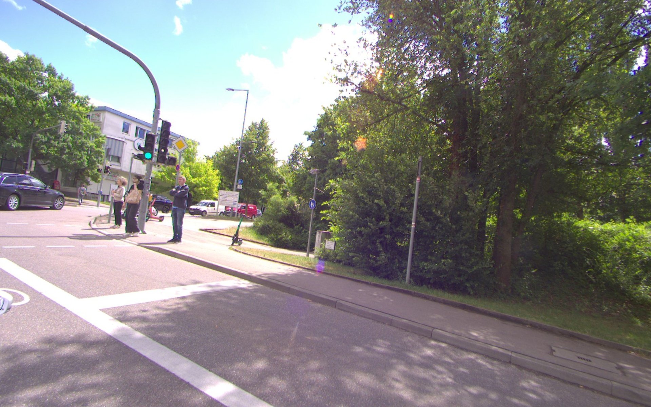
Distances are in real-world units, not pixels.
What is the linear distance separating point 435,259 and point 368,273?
1905mm

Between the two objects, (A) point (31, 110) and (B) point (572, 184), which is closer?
(B) point (572, 184)

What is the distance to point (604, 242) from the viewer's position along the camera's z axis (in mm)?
11025

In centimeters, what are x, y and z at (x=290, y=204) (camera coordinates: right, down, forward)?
(-241, -52, 2185)

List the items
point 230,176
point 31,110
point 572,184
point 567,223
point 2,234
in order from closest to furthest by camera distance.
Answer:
point 2,234 → point 572,184 → point 567,223 → point 230,176 → point 31,110

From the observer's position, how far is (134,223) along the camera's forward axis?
9905 mm

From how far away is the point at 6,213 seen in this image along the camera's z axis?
1254 cm

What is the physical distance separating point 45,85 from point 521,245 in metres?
40.5

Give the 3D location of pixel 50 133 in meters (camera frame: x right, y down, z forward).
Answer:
(-23.97, -6.63, 29.02)

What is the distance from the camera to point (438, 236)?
330 inches

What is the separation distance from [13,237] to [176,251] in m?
3.74

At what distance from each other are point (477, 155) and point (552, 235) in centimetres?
515

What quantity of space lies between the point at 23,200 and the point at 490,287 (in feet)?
58.6

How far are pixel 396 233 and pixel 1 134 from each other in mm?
37779

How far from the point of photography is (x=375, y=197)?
9.22m

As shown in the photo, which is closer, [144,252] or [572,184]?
[144,252]

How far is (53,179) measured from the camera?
47.2m

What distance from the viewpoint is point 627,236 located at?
1056cm

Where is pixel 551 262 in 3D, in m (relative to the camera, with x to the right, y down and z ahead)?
(7.21, 1.54, 10.77)

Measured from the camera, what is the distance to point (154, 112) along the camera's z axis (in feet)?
35.5

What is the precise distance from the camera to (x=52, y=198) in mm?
15541

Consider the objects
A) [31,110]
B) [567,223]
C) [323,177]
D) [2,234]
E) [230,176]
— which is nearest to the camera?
[2,234]

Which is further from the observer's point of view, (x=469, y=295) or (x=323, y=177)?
(x=323, y=177)
